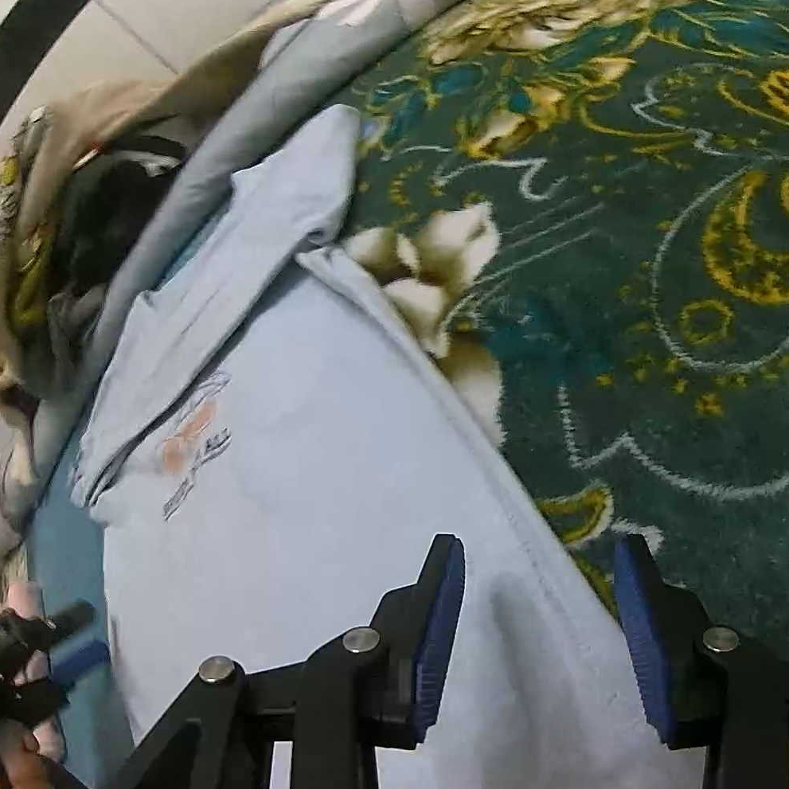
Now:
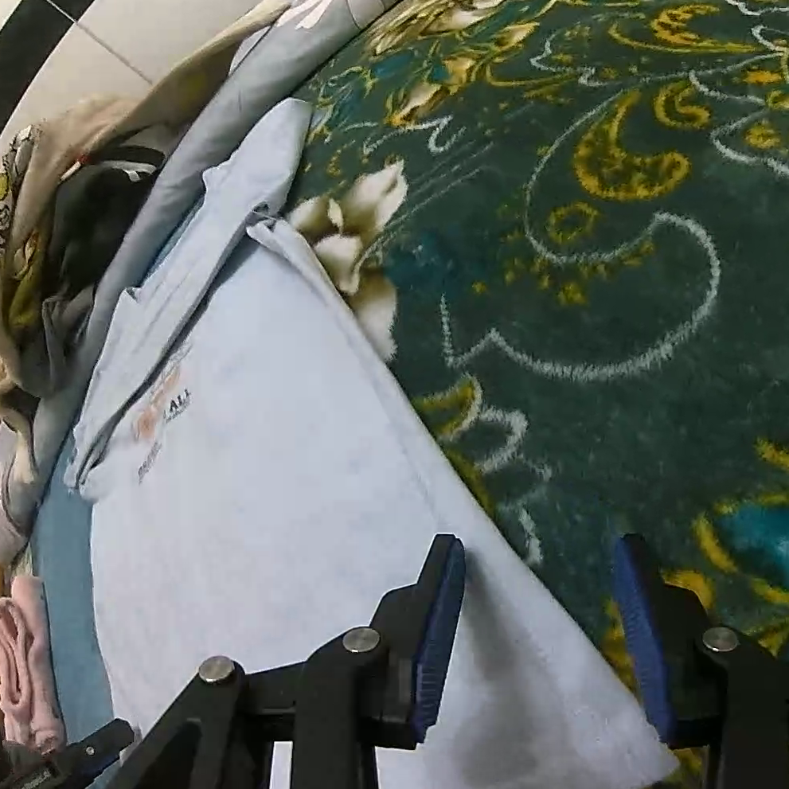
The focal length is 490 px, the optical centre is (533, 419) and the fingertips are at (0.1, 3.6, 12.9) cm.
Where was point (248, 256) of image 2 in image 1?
[295, 285]
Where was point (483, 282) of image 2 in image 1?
[610, 375]
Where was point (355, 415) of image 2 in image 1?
[453, 496]
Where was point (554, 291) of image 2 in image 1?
[691, 399]
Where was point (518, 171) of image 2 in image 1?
[637, 245]
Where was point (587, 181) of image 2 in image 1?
[718, 273]
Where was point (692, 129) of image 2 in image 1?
out of view
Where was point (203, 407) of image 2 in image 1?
[248, 454]
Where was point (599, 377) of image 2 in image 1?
[737, 498]
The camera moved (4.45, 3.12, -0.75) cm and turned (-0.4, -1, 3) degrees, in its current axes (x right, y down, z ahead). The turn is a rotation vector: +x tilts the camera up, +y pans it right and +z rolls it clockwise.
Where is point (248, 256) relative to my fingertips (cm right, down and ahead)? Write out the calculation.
Same point in image 1: (295, 285)
Lens distortion: too large to triangulate
Estimated depth ≈ 25.4 cm
Right of the camera ≈ -17.7 cm
Down from the camera ≈ -10.1 cm
Offset = (right, down, depth) - fingertips = (-17.7, -10.1, 25.4) - (0.1, 3.6, 12.9) = (-17.8, -13.7, 12.5) cm
Between the fingers? no
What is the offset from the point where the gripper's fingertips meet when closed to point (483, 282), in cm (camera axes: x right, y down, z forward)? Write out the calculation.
Same point in image 1: (610, 375)
Lens distortion: small
With the camera's turn undone = (610, 375) rotated by (0.4, 1, -3) degrees = (616, 367)
Disparity in x = 616 - 483 = 133 px
Pixels from centre = 616 - 533 = 83 px
Depth = (focal length * move right - pixels from centre * move ahead) / disparity = (490 * 4.45 - 83 * (-0.75)) / 133 = (2180.5 - (-62.25)) / 133 = 2242.75 / 133 = 16.9 cm
Right of the camera ≈ -1.8 cm
Down from the camera ≈ -4.9 cm
Offset = (right, down, depth) - fingertips = (-1.8, -4.9, 16.9) - (0.1, 3.6, 12.9) = (-1.9, -8.5, 4.0) cm
Between the fingers? no
